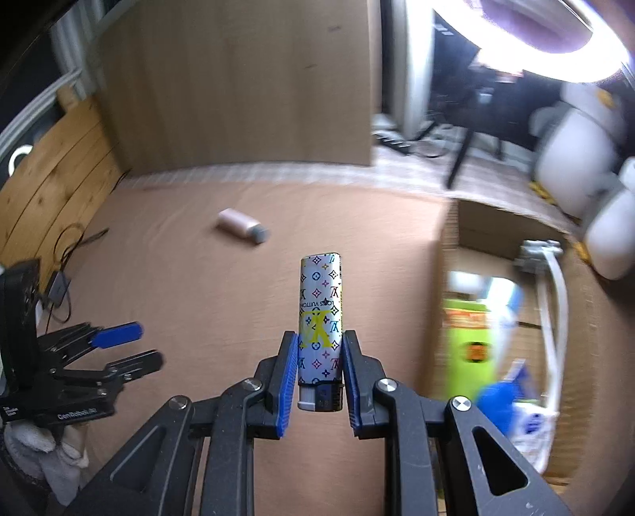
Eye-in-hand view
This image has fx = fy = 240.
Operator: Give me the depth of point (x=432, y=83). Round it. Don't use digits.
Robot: twenty-eight centimetres
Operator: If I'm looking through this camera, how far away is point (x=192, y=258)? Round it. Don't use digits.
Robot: twenty-eight centimetres
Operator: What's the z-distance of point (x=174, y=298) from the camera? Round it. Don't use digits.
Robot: twenty-six centimetres
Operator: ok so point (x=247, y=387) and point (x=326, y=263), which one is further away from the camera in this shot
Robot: point (x=326, y=263)
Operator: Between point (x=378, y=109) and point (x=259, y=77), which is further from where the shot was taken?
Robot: point (x=378, y=109)
